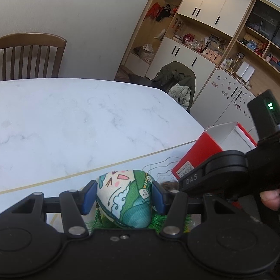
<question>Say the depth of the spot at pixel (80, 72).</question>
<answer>I'd say 1071 mm.</answer>
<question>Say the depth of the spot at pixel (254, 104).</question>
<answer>I'd say 131 mm.</answer>
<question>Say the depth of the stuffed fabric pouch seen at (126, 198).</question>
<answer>I'd say 126 mm.</answer>
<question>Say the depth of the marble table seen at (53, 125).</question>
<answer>I'd say 257 mm.</answer>
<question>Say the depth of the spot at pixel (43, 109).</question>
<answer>I'd say 273 mm.</answer>
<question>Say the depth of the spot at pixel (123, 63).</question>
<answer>I'd say 2907 mm.</answer>
